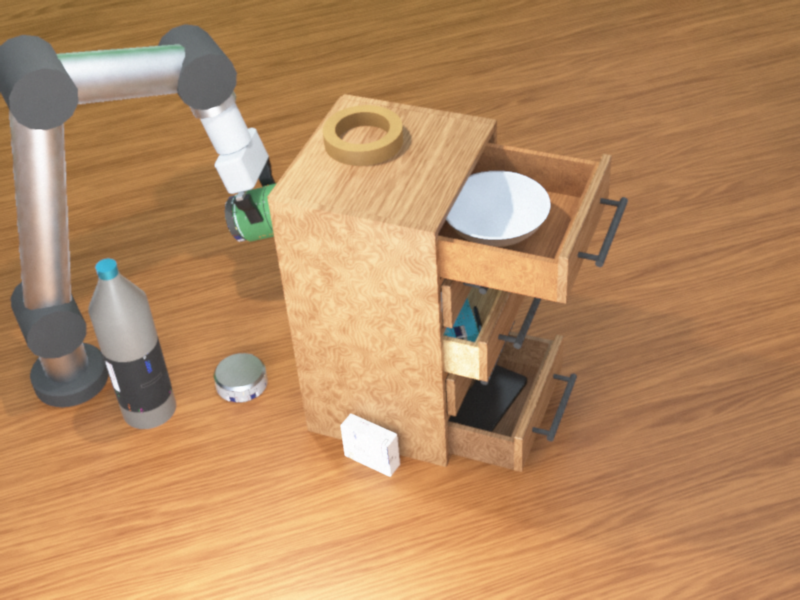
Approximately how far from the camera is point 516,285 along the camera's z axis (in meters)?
1.54

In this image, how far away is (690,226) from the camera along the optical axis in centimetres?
219.3

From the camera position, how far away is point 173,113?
256.4cm

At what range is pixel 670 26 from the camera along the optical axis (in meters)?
2.70

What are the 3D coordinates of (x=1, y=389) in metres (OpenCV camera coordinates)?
(-0.665, 0.149, 1.994)

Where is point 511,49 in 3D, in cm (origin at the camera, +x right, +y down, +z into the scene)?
(24.9, -56.0, 267.0)

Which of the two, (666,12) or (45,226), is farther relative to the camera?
(666,12)

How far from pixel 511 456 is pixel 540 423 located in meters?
0.10

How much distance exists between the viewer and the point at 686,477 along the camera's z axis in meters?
1.78

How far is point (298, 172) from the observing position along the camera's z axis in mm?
1611

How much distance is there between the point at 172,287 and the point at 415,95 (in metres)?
0.73

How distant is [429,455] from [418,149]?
478 millimetres

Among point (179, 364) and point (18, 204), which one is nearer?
point (18, 204)

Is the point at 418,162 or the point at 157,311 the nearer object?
the point at 418,162

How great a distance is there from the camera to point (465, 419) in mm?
1856

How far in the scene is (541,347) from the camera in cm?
190.5

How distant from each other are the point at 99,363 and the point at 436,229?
0.74m
